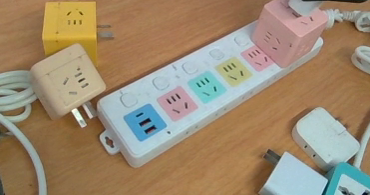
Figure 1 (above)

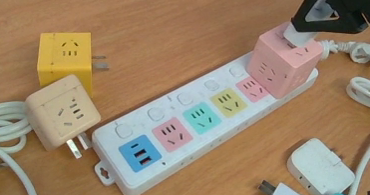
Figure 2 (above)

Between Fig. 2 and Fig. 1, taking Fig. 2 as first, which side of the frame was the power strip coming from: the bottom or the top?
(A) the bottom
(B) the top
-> (A)
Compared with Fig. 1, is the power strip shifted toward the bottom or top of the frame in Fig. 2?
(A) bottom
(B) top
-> (A)
